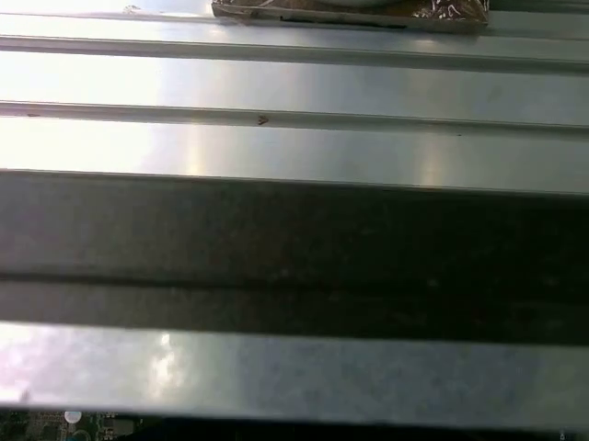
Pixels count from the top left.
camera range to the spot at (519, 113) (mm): 208
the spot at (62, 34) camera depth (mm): 211
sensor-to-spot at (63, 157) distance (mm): 205
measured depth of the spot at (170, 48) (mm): 214
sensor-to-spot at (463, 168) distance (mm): 209
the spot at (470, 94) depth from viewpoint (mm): 210
